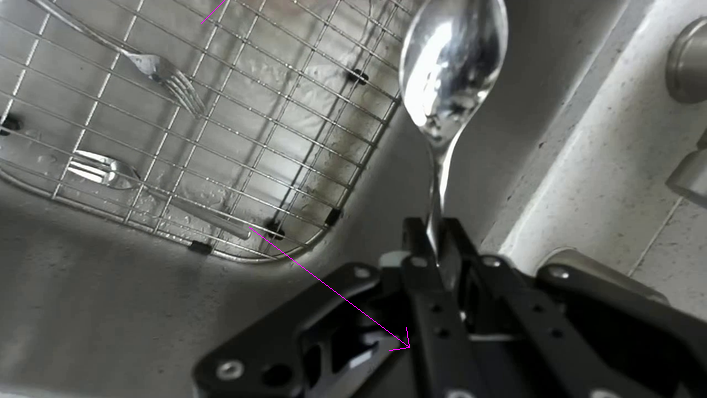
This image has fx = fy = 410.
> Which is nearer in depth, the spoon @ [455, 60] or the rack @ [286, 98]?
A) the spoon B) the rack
A
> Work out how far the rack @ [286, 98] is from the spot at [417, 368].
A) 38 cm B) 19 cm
A
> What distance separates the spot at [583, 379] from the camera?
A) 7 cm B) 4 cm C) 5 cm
A
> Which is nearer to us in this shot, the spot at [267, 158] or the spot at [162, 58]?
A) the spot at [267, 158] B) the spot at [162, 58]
B
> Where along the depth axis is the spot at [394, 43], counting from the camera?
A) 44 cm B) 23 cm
A
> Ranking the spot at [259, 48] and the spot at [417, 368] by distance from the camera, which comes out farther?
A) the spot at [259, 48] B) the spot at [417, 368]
A
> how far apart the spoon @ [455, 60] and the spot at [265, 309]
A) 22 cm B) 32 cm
B
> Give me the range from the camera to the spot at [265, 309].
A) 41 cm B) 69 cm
A
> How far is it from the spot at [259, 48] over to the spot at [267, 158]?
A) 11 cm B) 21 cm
A
